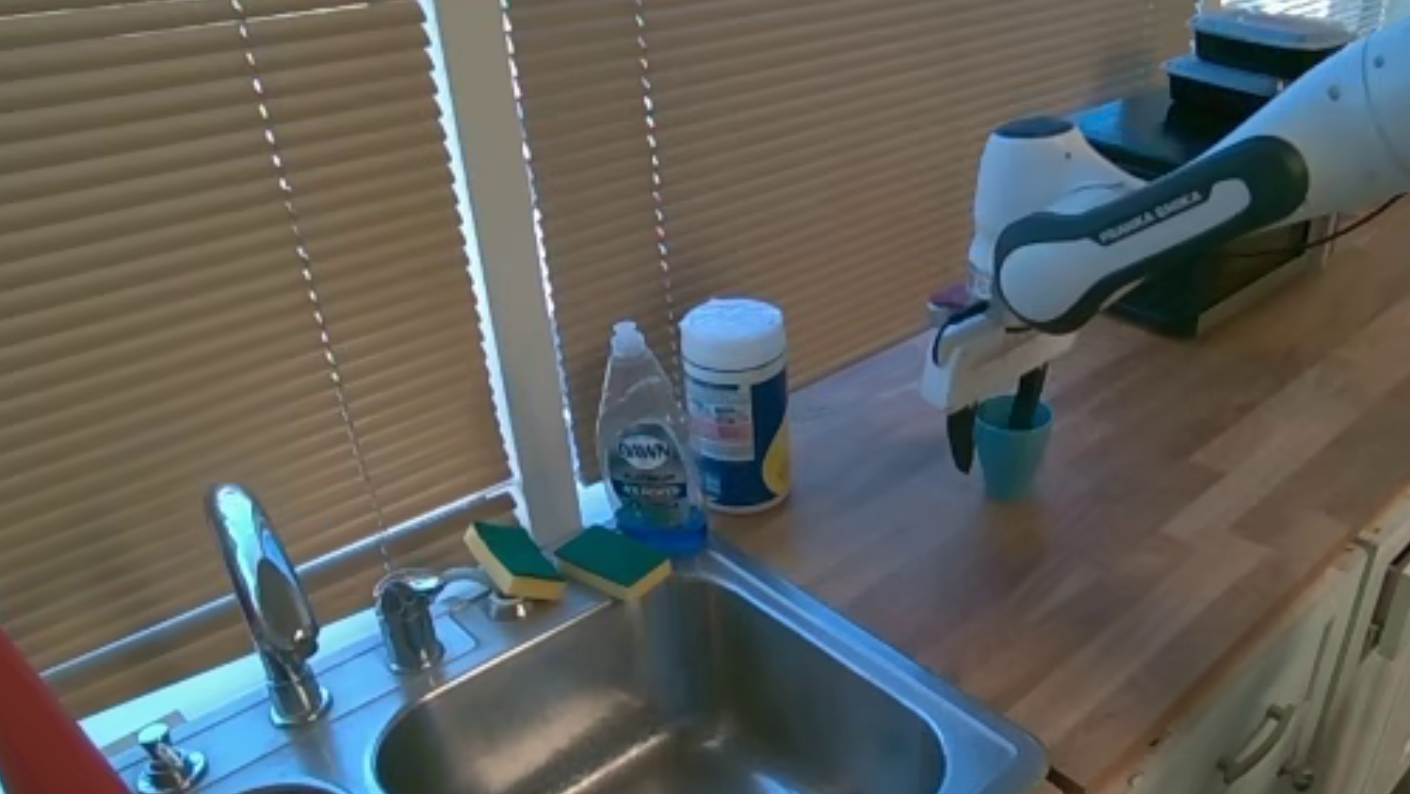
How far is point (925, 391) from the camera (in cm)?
106.0
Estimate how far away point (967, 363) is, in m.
1.038
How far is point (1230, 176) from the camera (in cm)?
77.7
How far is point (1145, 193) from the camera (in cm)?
81.8
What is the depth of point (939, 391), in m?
1.045
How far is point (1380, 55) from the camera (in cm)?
73.3
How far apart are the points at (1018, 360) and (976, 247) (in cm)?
12.8
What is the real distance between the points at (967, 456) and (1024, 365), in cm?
10.5
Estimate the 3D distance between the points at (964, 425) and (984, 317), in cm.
11.3
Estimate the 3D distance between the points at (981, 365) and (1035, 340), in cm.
7.8
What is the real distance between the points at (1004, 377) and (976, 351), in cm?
6.6
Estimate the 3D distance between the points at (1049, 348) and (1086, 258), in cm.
27.3
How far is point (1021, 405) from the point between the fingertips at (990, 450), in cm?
5.7
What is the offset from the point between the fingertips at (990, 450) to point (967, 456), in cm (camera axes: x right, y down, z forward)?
-2.9, 0.5, -4.8
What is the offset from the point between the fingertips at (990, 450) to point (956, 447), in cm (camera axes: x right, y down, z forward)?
-4.0, -0.3, -4.1
